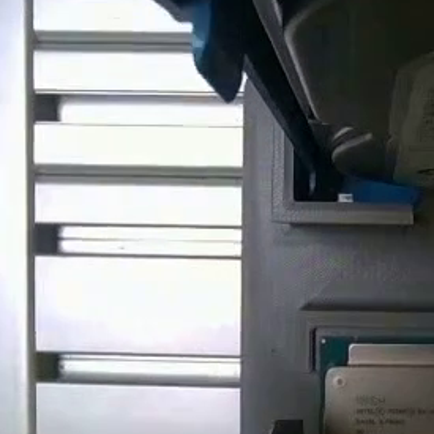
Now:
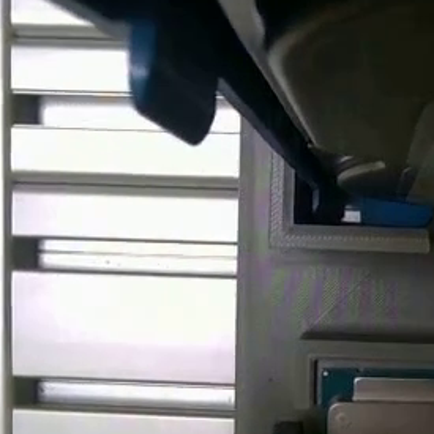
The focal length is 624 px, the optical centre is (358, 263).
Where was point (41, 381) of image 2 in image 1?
[62, 356]
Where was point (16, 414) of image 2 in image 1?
[39, 387]
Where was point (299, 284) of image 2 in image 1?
[298, 262]
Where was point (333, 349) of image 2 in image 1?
[330, 318]
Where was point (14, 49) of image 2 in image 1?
[37, 54]
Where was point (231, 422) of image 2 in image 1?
[237, 391]
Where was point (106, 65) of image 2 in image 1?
[119, 66]
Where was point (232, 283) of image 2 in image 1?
[237, 263]
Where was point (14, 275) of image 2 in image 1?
[38, 259]
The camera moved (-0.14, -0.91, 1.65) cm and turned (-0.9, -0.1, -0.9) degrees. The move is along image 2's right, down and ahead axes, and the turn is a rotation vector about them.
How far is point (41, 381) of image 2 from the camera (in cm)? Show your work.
Match in image 1: (62, 356)
Lens distortion: small
With the camera's turn undone = (62, 356) rotated by (0.9, 0.1, 0.9) degrees = (63, 341)
Disparity in y = 341 - 381 = -40 px
Pixels from centre = 341 - 263 = 78 px
Depth = (focal length × move down - pixels from centre × move ahead) / disparity = (624 × (-0.91) - 78 × 1.65) / (-40) = (-567.84 - 128.7) / (-40) = -696.54 / (-40) = 17.4 cm
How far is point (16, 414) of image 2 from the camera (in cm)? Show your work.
Match in image 1: (39, 387)
Lens distortion: small
With the camera's turn undone = (39, 387) rotated by (0.9, 0.1, 0.9) degrees = (39, 372)
Disparity in y = 372 - 414 = -42 px
Pixels from centre = 372 - 263 = 109 px
Depth = (focal length × move down - pixels from centre × move ahead) / disparity = (624 × (-0.91) - 109 × 1.65) / (-42) = (-567.84 - 179.85) / (-42) = -747.69 / (-42) = 17.8 cm
